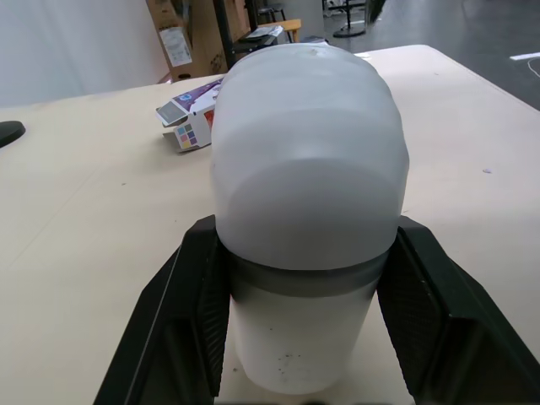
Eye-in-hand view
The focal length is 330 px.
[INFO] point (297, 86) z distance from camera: 0.07 metres
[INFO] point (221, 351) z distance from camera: 0.08 metres
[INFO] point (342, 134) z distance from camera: 0.06 metres
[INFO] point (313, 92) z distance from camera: 0.07 metres
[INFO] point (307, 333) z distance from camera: 0.08 metres
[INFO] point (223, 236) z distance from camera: 0.07 metres
